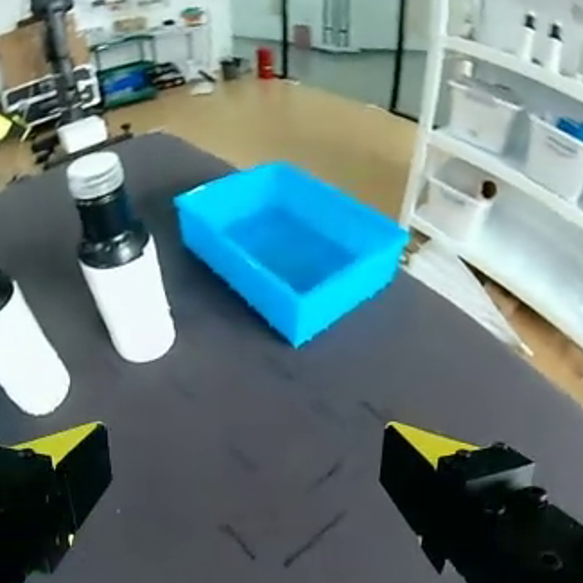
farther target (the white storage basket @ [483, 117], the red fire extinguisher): the red fire extinguisher
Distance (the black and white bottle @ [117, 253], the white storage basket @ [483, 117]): 141.5 centimetres
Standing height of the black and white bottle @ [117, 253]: 19.7 centimetres
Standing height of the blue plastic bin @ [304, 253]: 7.4 centimetres
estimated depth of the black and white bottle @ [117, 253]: 26.9 centimetres
